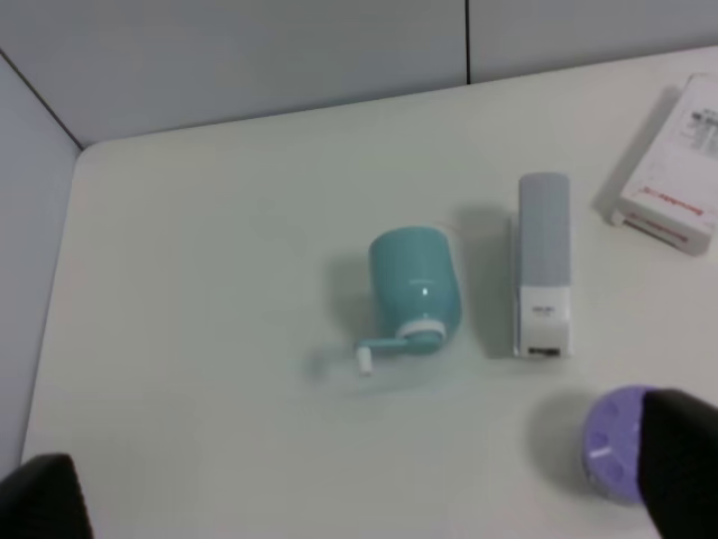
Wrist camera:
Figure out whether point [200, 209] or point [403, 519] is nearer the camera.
Point [403, 519].
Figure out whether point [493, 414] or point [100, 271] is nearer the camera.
Point [493, 414].
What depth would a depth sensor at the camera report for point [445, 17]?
About 0.607 metres.
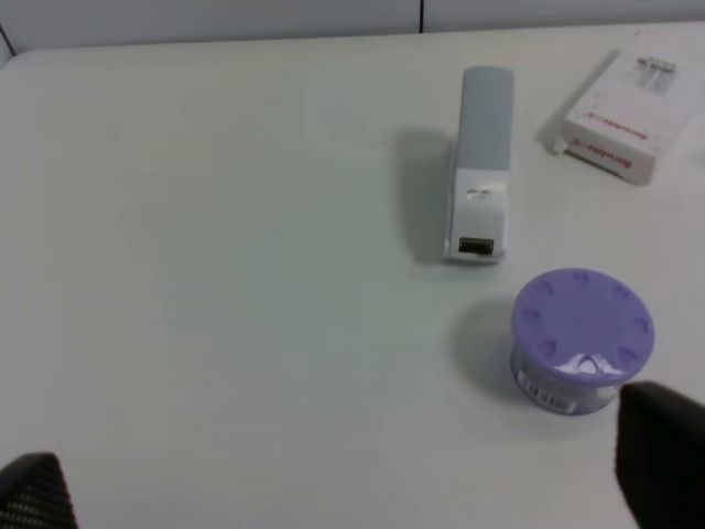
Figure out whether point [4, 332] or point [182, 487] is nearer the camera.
Point [182, 487].
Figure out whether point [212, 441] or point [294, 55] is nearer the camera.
Point [212, 441].
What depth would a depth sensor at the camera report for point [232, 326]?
About 0.450 metres.
